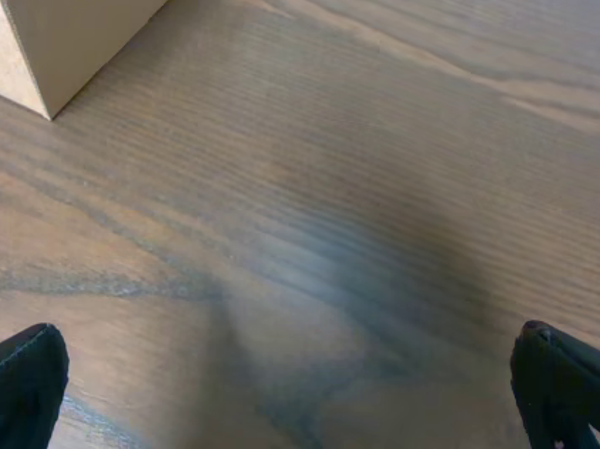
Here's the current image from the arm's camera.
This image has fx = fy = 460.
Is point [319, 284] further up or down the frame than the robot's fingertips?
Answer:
up
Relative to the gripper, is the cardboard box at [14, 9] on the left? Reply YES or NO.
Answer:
YES
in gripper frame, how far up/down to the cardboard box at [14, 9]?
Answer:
62 mm up
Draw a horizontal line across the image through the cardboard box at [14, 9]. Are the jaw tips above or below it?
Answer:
below
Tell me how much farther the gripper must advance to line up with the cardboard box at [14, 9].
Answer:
113 mm
